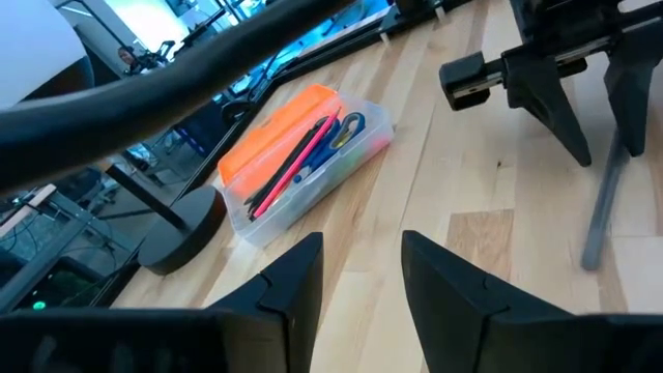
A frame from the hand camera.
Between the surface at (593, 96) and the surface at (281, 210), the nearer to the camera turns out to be the surface at (593, 96).
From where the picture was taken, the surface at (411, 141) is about 14.5 inches away.
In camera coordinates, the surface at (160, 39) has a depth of 148.2 inches.
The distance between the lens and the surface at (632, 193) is 8.1 inches.
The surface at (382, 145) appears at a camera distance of 15.1 inches.
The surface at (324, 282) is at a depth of 11.7 inches.
